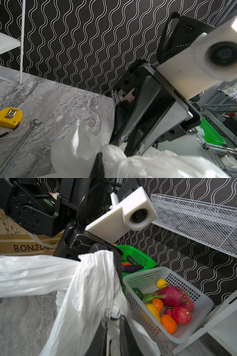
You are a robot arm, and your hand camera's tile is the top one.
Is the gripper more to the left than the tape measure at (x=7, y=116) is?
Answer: No
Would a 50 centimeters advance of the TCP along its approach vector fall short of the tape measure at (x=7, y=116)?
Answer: No
